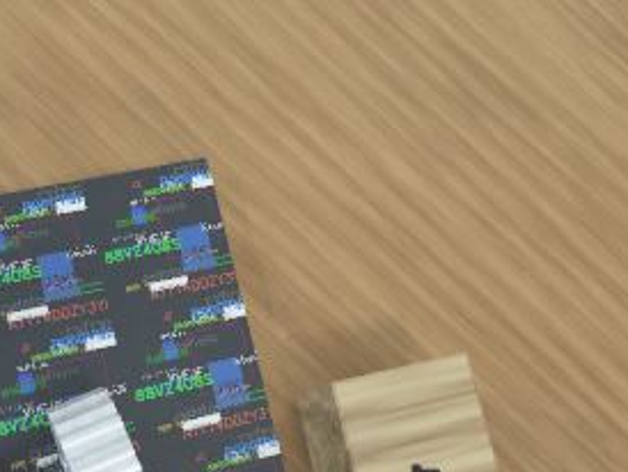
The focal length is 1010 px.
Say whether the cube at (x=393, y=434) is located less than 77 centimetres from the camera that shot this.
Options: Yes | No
Yes
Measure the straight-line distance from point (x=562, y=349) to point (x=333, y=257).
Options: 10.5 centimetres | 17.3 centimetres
10.5 centimetres
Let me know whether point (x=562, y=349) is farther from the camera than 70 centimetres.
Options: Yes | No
No
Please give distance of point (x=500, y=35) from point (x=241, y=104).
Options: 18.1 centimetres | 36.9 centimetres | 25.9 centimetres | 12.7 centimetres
12.7 centimetres
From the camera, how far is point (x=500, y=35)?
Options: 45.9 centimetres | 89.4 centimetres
45.9 centimetres
